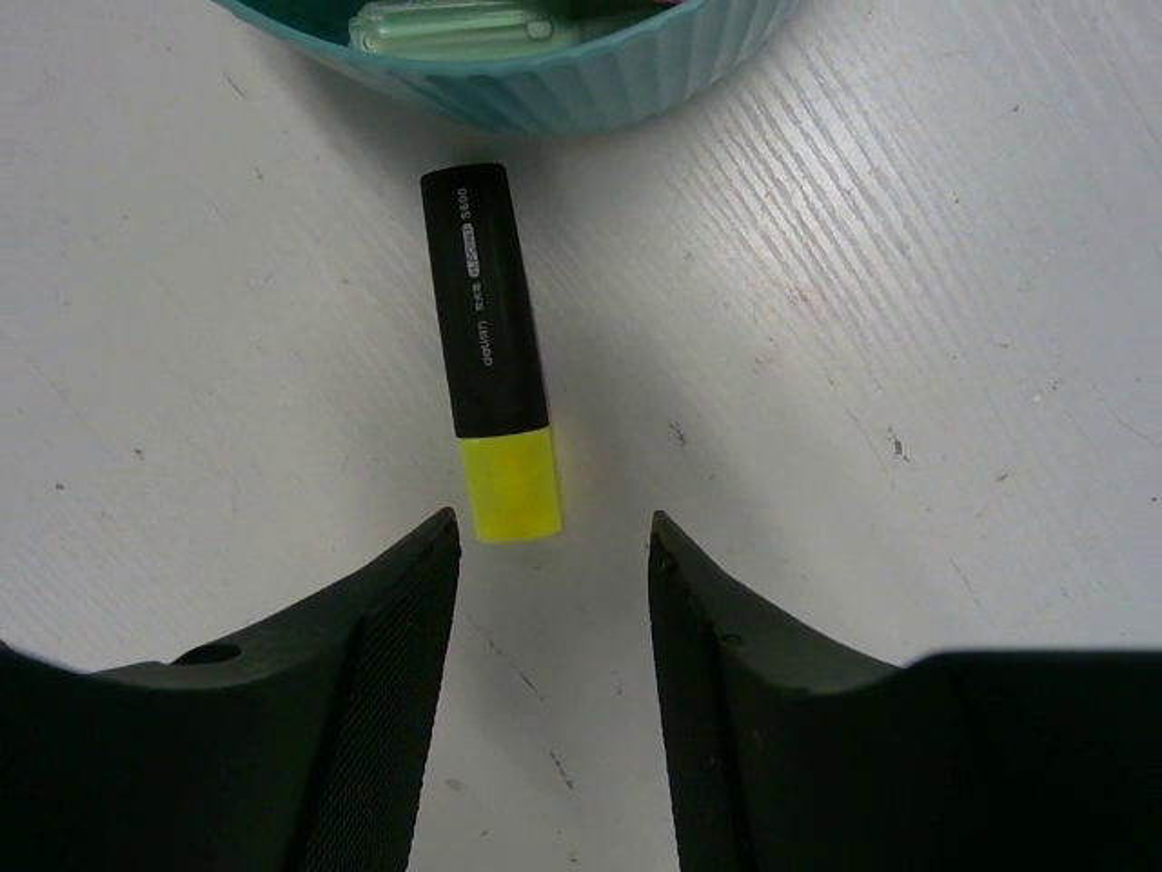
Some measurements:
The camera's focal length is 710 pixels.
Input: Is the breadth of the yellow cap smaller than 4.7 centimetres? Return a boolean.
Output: True
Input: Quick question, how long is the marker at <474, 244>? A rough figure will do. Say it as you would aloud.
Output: Ten centimetres
